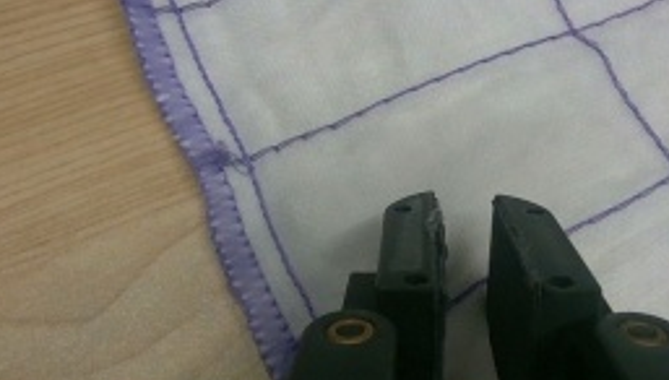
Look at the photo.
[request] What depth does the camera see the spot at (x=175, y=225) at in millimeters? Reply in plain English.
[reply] 120 millimetres.
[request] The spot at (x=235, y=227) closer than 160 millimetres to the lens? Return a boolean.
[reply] true
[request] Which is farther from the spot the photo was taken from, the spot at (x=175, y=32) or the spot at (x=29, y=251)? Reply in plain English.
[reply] The spot at (x=175, y=32), by depth.
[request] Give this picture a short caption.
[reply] Gripper above a white cloth with purple stitching
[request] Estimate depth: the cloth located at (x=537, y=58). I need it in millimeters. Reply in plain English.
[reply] About 138 millimetres.
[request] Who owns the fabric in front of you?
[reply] I can't tell who owns it from a photo.
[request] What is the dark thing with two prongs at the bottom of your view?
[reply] It looks like my own gripper, with its two fingers held apart.
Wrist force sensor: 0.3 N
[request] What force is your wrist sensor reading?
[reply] My wrist force sensor reads 0.3 N.
